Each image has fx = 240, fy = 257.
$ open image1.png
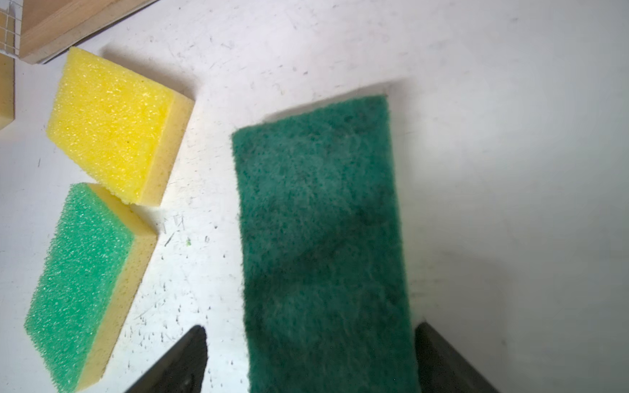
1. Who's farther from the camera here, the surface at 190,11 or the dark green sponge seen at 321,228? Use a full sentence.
Given the surface at 190,11 and the dark green sponge seen at 321,228, the farther one from the lens is the surface at 190,11.
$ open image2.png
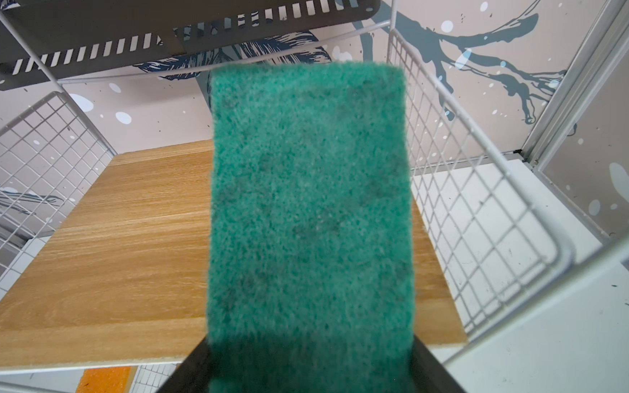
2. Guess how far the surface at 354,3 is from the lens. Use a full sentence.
The estimated depth of the surface at 354,3 from the camera is 0.238 metres.
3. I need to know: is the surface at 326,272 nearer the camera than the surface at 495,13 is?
yes
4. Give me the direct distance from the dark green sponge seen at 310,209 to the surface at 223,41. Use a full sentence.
The estimated distance from the surface at 223,41 to the dark green sponge seen at 310,209 is 0.229 metres.
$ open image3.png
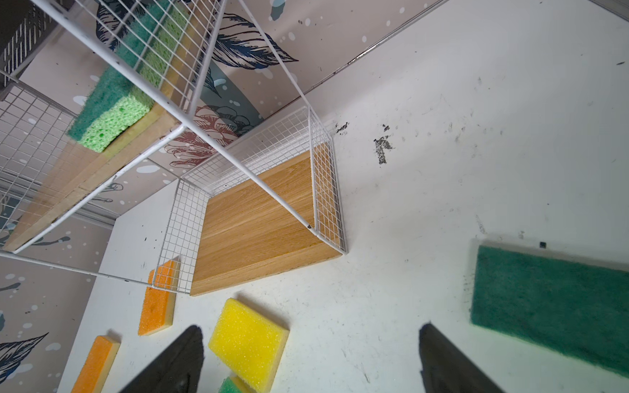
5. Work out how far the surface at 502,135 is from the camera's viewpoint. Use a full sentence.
Along the camera's viewing axis, the surface at 502,135 is 0.288 metres out.
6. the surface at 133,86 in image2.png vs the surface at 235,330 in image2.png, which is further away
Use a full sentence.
As for the surface at 133,86 in image2.png and the surface at 235,330 in image2.png, the farther away is the surface at 133,86 in image2.png.
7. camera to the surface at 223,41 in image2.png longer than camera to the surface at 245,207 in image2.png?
yes
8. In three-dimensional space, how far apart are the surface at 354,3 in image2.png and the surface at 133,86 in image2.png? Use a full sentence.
The segment joining the surface at 354,3 in image2.png and the surface at 133,86 in image2.png has a length of 0.374 metres.
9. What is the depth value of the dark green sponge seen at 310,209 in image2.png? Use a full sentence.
From where the picture was taken, the dark green sponge seen at 310,209 in image2.png is about 0.079 metres away.
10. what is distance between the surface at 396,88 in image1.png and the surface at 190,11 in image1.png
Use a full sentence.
As the crow flies, the surface at 396,88 in image1.png to the surface at 190,11 in image1.png is 0.143 metres.
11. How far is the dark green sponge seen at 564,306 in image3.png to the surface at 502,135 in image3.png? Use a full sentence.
Taking depth into account, the dark green sponge seen at 564,306 in image3.png and the surface at 502,135 in image3.png are 0.179 metres apart.
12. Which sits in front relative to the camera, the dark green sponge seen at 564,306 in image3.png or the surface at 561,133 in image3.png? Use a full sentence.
Measured from the camera, the closer of the dark green sponge seen at 564,306 in image3.png and the surface at 561,133 in image3.png is the dark green sponge seen at 564,306 in image3.png.
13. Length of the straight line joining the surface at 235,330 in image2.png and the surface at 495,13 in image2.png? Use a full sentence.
The actual distance between the surface at 235,330 in image2.png and the surface at 495,13 in image2.png is close to 0.517 metres.
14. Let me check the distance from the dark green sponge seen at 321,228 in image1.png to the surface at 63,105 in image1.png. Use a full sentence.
From the dark green sponge seen at 321,228 in image1.png to the surface at 63,105 in image1.png it is 0.213 metres.
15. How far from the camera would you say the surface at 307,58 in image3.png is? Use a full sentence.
The estimated depth of the surface at 307,58 in image3.png from the camera is 0.511 metres.
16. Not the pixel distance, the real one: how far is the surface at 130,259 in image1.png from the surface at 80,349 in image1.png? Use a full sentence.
The real-world distance between the surface at 130,259 in image1.png and the surface at 80,349 in image1.png is approximately 0.065 metres.
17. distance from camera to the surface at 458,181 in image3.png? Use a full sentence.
The surface at 458,181 in image3.png has a depth from the camera of 0.291 metres.
